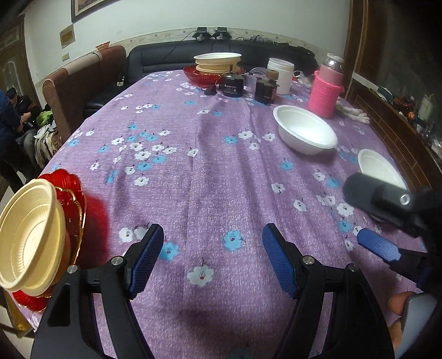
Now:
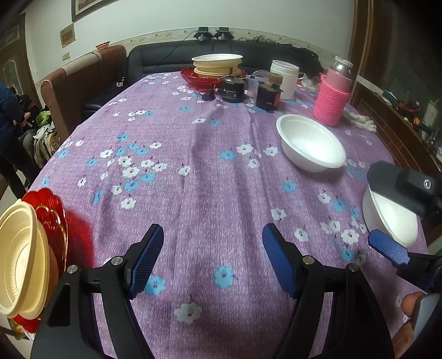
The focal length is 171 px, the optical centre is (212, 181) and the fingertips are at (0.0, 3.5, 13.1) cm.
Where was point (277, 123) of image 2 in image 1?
[274, 112]
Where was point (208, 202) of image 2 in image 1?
[215, 177]
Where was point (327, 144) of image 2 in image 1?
[320, 130]
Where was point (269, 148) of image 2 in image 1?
[267, 134]
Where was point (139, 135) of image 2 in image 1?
[148, 125]
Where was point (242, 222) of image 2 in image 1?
[246, 193]
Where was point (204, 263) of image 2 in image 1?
[214, 229]
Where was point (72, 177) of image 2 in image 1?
[84, 163]
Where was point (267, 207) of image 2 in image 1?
[267, 181]
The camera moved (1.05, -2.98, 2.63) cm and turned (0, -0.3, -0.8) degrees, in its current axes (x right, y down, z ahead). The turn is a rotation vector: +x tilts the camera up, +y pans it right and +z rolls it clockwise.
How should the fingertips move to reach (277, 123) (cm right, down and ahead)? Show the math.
In image 1: (274, 112)
Lens distortion: too large to triangulate
Depth ≈ 24.3 cm
Right of the camera ≈ 10.1 cm
Down from the camera ≈ -9.1 cm
Offset = (right, down, depth) − fingertips = (10.1, -9.1, 24.3) − (0.0, 3.5, 13.1) = (10.1, -12.6, 11.2) cm
Would the fingertips close on that exact spot? no
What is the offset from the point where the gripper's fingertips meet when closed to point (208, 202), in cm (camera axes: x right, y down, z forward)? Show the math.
In image 1: (215, 177)
Lens distortion: small
Without the rotation = (215, 177) rotated by (0, 0.3, 0.8) degrees = (216, 177)
Shift in y = 177 − 202 = -25 px
Pixels from centre = 177 − 181 = -4 px
Depth = (focal length × move down − pixels from centre × move ahead) / shift = (171 × (-2.98) − (-4) × 2.63) / (-25) = (-509.58 − (-10.52)) / (-25) = -499.06 / (-25) = 20.0 cm
Right of the camera = (x − centre x) × depth / focal length = (208 − 212) × 20.0 / 171 = -0.5 cm
Down from the camera = (y − centre y) × depth / focal length = (202 − 181) × 20.0 / 171 = 2.5 cm
Offset = (right, down, depth) − fingertips = (-0.5, 2.5, 20.0) − (0.0, 3.5, 13.1) = (-0.5, -1.0, 6.9) cm
Would the fingertips close on that exact spot? no
